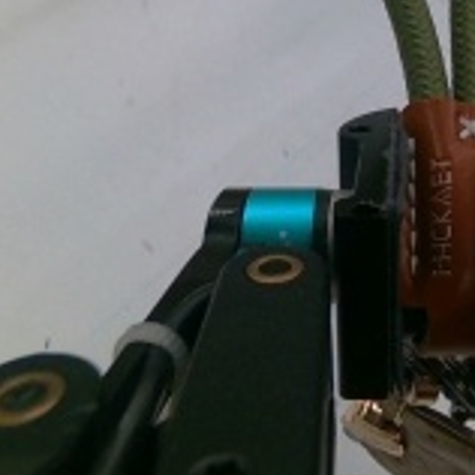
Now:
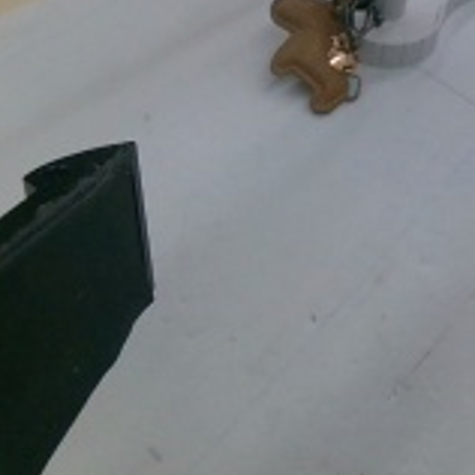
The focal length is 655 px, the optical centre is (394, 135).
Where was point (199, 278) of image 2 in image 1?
[188, 121]
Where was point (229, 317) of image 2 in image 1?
[213, 150]
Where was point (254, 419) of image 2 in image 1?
hidden
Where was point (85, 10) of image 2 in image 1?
out of view
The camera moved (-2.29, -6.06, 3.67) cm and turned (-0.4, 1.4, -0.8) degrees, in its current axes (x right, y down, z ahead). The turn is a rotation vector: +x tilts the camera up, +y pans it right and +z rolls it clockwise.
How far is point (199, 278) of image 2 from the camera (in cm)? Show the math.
Match in image 1: (188, 121)
Lens distortion: small
With the camera's turn undone = (188, 121) rotated by (0.4, -1.4, 0.8) degrees = (170, 113)
Disparity in y = 113 - 278 = -165 px
Pixels from centre = 113 - 135 = -22 px
Depth = (focal length * move down - pixels from centre * move ahead) / disparity = (655 * (-6.06) - (-22) * 3.67) / (-165) = (-3969.3 - (-80.74)) / (-165) = -3888.56 / (-165) = 23.6 cm
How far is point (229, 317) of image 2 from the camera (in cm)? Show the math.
Match in image 1: (213, 150)
Lens distortion: small
With the camera's turn undone = (213, 150) rotated by (0.4, -1.4, 0.8) degrees = (196, 143)
Disparity in y = 143 - 317 = -174 px
Pixels from centre = 143 - 135 = 8 px
Depth = (focal length * move down - pixels from centre * move ahead) / disparity = (655 * (-6.06) - 8 * 3.67) / (-174) = (-3969.3 - 29.36) / (-174) = -3998.66 / (-174) = 23.0 cm
